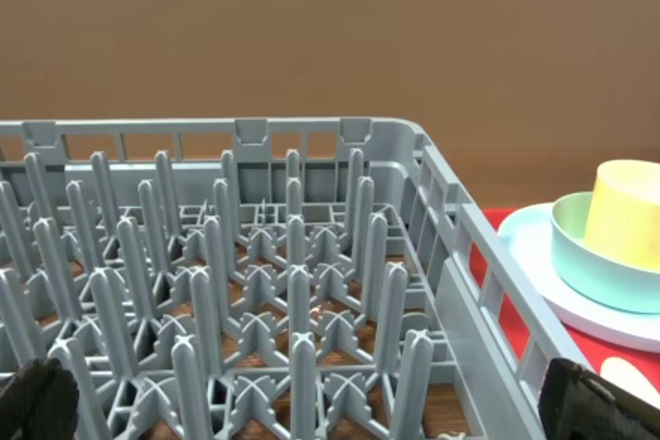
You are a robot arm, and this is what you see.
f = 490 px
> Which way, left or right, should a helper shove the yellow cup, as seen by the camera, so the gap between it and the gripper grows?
right
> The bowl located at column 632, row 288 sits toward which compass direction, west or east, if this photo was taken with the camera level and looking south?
west
